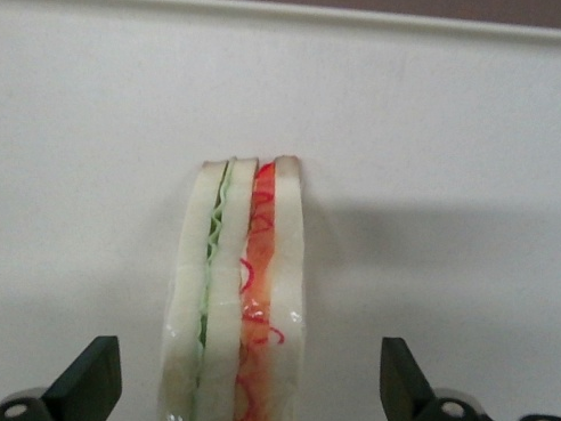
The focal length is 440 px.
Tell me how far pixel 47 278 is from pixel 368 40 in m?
0.20

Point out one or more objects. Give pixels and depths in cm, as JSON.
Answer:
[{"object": "sandwich", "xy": [241, 310], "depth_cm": 14.3}]

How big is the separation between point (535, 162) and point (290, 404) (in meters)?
0.16

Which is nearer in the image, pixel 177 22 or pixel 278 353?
pixel 278 353

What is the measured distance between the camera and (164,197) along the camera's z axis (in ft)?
0.71

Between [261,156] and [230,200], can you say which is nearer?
[230,200]

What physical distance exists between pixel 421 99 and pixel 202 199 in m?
0.11

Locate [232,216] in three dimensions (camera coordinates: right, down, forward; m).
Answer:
(-0.019, 0.002, 0.178)

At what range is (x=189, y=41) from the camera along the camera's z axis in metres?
0.20

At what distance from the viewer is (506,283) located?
8.80 inches

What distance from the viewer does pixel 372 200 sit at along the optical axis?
0.22 meters

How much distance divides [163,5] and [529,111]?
0.589ft

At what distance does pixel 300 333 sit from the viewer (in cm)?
14.5

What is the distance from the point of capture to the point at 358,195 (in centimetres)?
21.7

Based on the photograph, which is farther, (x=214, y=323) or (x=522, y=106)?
(x=522, y=106)

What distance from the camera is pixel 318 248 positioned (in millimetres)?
221

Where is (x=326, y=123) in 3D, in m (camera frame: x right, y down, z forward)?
(0.022, -0.041, 0.211)

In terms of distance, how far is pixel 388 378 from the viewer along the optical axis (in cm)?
13.7
